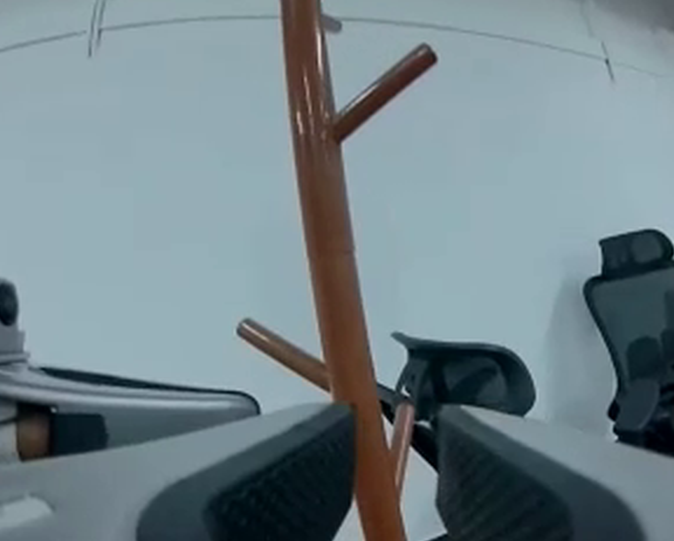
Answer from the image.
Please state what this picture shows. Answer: The picture shows a gripper positioned around a brown wooden-looking pole with peg-like branches, with dark chairs and a pale wall behind it.
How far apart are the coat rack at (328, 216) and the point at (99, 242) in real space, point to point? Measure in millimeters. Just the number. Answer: 1054
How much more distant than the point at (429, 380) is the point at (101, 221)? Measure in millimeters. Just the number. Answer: 357
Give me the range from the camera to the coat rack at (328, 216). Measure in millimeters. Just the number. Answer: 220
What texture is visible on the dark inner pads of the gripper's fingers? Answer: A ridged, grid-like texture
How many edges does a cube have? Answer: Twelve edges
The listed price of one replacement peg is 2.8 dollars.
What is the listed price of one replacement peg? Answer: The listed price of one replacement peg is 2.8 dollars.
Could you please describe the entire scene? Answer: A tall, glossy brown pole with angled pegs stands between the two light-coloured fingers of a gripper in the foreground. Behind it is a plain, pale wall, with black office chairs towards the right. Part of another grey and black device is visible at the left edge.
